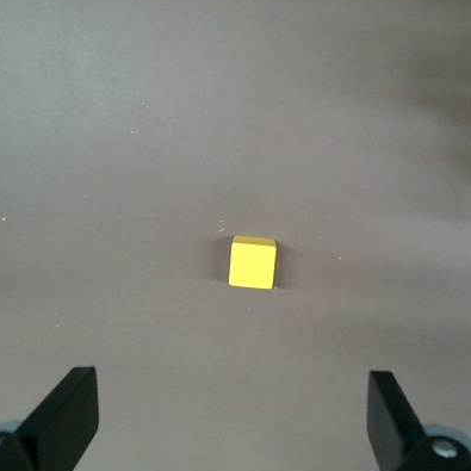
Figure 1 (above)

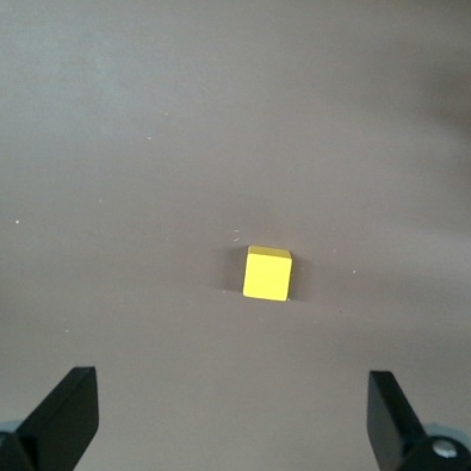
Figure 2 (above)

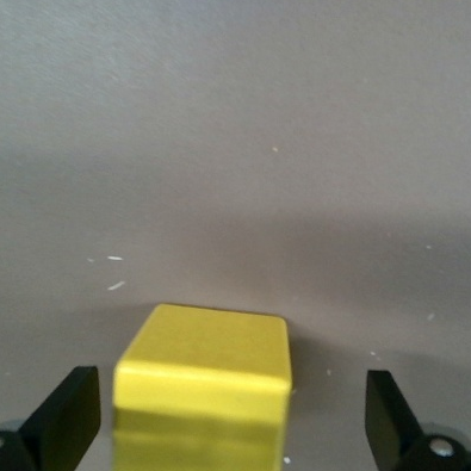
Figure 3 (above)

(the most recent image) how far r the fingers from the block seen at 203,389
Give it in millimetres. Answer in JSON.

{"estimate_mm": 37}

